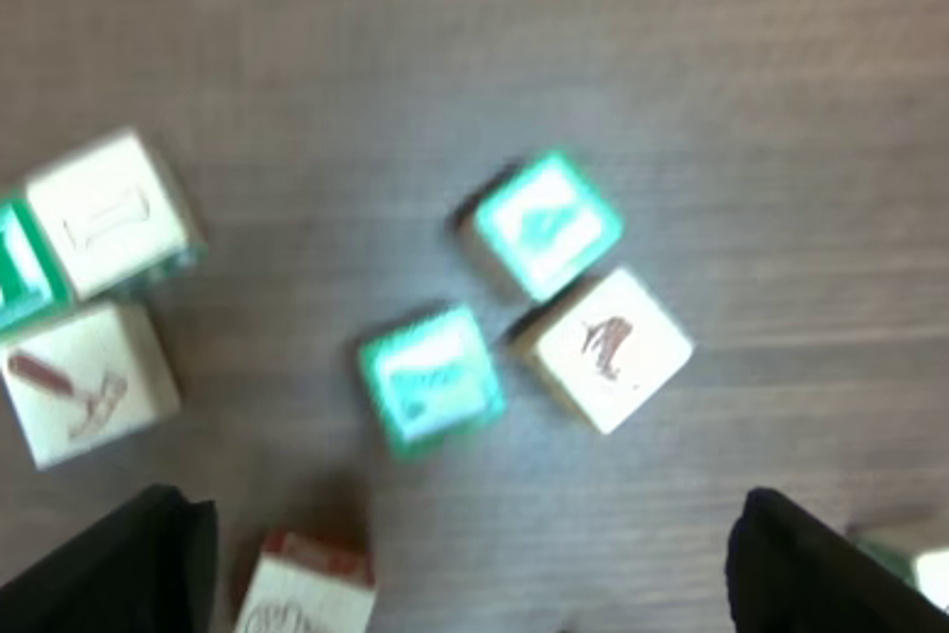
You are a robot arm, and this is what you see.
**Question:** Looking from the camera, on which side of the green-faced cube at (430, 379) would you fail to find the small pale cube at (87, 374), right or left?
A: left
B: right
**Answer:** B

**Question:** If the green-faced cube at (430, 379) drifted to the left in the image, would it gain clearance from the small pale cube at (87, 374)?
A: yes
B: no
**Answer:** B

